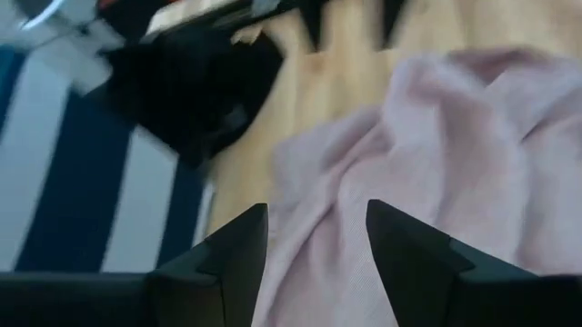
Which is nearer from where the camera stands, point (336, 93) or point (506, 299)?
point (506, 299)

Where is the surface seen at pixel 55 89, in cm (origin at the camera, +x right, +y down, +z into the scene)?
(-19.9, -6.5, 24.4)

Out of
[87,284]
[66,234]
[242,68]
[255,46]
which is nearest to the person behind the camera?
[87,284]

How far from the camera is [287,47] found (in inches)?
19.22

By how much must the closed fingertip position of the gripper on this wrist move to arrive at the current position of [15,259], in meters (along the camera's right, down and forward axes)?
(-0.187, 0.040, 0.076)

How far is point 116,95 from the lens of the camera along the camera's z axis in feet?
1.15

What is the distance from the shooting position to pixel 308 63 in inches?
17.89

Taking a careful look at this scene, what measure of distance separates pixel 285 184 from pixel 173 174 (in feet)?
0.44

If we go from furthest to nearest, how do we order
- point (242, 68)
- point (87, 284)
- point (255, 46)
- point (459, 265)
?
point (255, 46)
point (242, 68)
point (459, 265)
point (87, 284)

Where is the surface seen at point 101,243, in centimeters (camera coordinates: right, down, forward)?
(-16.0, 6.5, 24.3)

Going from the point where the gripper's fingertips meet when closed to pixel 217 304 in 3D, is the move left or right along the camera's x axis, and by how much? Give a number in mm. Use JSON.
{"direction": "left", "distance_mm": 25}

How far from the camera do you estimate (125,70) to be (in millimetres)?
337

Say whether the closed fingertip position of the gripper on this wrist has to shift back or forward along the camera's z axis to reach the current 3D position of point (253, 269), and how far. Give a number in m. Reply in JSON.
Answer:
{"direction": "back", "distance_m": 0.027}

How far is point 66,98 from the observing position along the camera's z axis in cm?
25.2

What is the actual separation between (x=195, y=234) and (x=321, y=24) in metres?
0.28

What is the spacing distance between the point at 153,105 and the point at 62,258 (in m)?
0.21

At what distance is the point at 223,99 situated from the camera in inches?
15.60

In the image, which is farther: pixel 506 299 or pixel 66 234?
pixel 66 234

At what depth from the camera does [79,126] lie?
0.836 ft

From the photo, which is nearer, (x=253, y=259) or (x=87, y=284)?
(x=87, y=284)

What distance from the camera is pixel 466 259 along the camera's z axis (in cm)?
6.4

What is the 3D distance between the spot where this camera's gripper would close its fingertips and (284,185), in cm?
27.0

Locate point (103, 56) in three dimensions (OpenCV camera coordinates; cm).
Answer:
(-21.6, -12.5, 33.2)

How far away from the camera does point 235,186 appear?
1.348ft

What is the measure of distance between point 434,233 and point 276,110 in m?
0.38

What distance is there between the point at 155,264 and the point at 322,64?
343 mm
